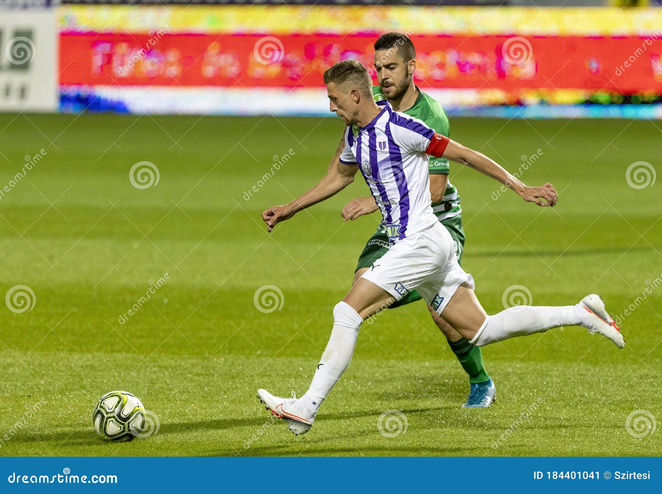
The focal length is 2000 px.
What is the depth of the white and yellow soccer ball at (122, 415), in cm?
1032.8
